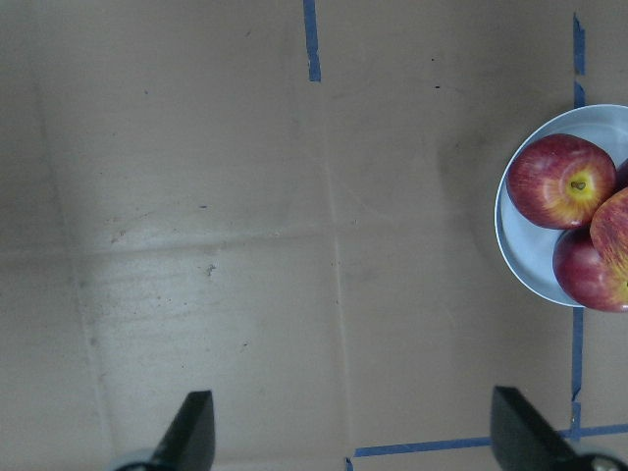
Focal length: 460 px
Q: How wide is the apple @ <561, 177> where the fingers would close on it (millimeters)? Digits only.
A: 72
